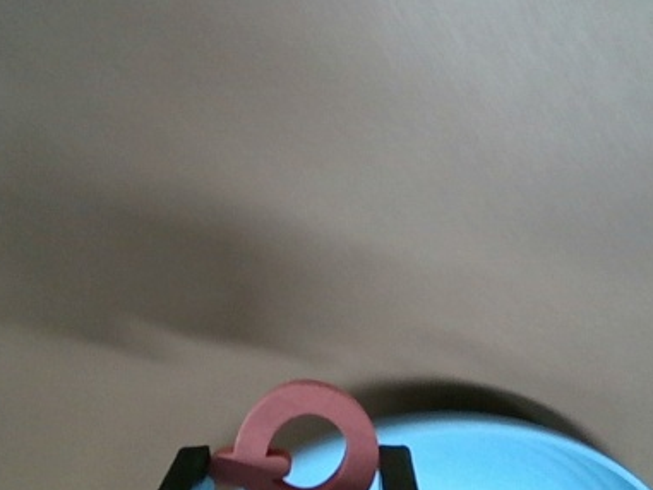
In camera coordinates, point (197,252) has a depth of 21.4 cm.
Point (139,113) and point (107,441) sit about 12.1 cm from each other.
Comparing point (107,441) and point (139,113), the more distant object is point (107,441).
